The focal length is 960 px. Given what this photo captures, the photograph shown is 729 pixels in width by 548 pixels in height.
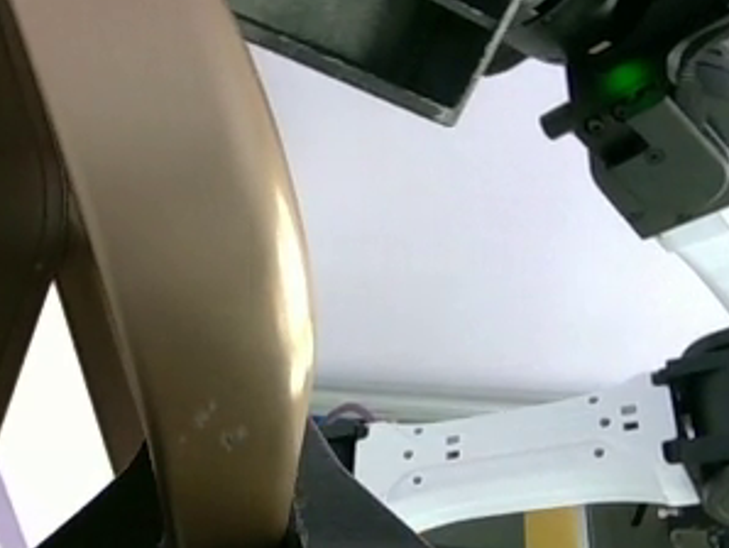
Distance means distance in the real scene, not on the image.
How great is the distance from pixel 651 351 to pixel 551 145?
0.838ft

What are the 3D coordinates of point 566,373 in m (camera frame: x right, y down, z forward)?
(0.195, 0.098, 0.972)

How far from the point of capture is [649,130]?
0.330 meters

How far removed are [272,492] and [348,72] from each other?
132mm

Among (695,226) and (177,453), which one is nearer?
(177,453)

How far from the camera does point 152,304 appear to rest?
72 millimetres

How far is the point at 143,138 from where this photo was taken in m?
0.069

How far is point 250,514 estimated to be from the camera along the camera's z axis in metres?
0.086

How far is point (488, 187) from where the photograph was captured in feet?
2.783

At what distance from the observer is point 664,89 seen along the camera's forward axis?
1.057 feet

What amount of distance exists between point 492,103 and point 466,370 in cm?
30.0

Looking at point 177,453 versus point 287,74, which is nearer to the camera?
point 177,453

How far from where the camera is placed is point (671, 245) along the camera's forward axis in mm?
394

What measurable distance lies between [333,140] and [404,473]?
335 mm

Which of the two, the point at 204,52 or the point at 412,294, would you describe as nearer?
the point at 204,52

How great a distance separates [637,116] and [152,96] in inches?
11.02

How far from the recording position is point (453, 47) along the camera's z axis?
0.219m

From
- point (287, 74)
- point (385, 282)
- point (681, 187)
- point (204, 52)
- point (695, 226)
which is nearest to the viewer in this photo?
point (204, 52)

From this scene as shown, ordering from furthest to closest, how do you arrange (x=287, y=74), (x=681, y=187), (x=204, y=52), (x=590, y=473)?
(x=287, y=74) → (x=590, y=473) → (x=681, y=187) → (x=204, y=52)

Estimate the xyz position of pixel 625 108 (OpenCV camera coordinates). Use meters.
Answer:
(0.085, -0.054, 0.328)

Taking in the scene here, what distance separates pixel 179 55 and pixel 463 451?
545 mm

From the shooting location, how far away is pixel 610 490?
55.3cm

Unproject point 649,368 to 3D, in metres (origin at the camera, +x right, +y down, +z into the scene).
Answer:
(0.269, 0.090, 0.953)
